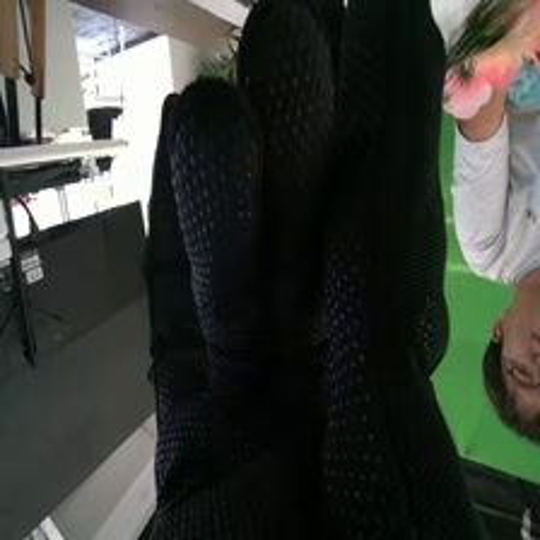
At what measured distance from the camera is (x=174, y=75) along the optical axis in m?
2.472

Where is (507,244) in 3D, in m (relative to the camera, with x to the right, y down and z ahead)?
(0.624, -0.035, 0.717)

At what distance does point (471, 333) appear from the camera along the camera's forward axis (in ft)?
4.306

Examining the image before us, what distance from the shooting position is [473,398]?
1333 millimetres

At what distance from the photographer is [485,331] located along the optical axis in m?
1.290

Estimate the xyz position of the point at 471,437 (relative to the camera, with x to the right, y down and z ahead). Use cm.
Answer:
(99.6, 47.7, 135.1)

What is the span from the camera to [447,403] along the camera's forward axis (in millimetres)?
1364

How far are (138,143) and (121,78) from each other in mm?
362

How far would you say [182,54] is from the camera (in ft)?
8.188

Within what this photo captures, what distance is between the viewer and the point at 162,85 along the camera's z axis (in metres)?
2.421

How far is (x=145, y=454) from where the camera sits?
100.72 inches

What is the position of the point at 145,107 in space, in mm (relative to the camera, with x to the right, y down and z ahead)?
(-1161, -831, 2486)

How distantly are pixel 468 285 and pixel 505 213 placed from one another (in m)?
0.654

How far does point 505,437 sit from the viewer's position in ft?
4.308

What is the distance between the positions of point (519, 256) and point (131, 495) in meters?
2.625
